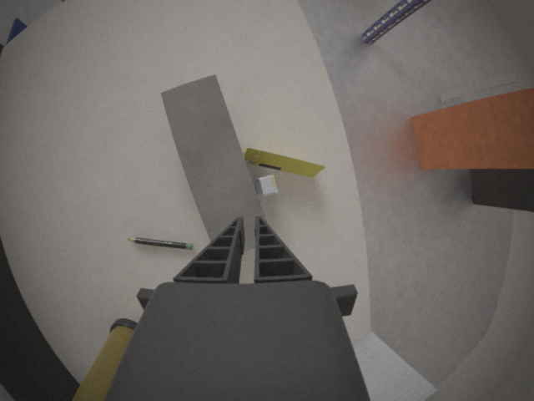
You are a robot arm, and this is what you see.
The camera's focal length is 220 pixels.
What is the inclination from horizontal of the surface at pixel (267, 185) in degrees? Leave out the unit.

0

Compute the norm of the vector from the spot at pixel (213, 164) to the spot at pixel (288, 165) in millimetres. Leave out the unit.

136

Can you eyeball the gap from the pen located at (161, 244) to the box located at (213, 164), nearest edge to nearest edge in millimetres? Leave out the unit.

43

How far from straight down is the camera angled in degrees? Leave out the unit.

13

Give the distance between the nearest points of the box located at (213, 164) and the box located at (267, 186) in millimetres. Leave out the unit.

13

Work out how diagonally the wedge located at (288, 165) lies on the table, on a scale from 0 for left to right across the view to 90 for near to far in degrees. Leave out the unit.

11

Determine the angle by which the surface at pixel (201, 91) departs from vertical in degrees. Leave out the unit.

90

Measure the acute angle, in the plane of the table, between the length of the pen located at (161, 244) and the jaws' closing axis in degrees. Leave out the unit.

9

